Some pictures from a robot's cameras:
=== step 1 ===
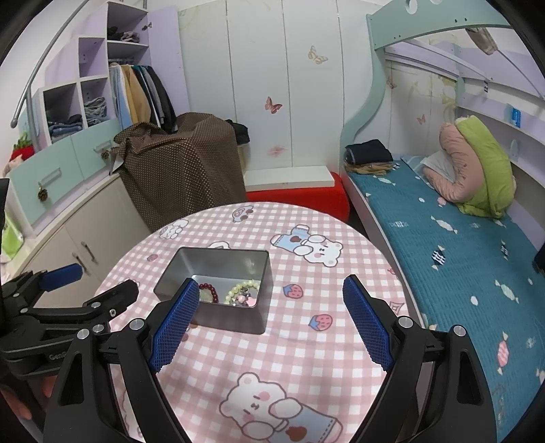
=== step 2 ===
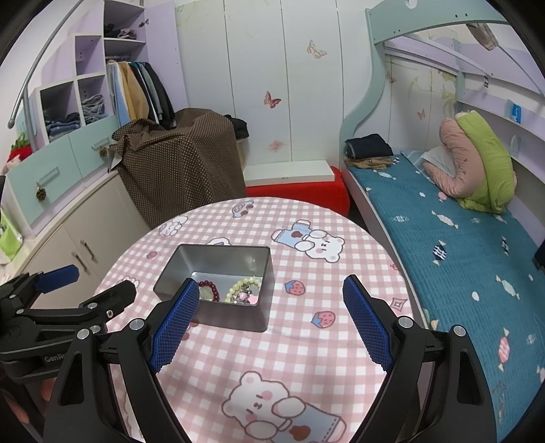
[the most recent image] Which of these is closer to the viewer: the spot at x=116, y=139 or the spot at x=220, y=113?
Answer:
The spot at x=116, y=139
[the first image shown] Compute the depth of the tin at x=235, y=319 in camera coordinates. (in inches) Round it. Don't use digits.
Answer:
Nine inches
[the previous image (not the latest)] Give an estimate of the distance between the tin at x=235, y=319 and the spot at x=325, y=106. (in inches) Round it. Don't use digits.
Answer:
Sixty inches
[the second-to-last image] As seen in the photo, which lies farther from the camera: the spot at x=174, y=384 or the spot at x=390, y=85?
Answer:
The spot at x=390, y=85
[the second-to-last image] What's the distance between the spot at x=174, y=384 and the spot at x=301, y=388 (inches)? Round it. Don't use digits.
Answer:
Six inches
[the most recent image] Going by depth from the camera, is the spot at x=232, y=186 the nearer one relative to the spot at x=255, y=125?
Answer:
Yep
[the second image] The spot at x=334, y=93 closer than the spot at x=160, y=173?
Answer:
Nope
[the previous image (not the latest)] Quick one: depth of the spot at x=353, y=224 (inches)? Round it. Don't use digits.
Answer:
Fifty-six inches
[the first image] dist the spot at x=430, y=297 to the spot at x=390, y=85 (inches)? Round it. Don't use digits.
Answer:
Fifty-nine inches
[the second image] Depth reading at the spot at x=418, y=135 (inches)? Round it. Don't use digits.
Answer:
Fifty-two inches
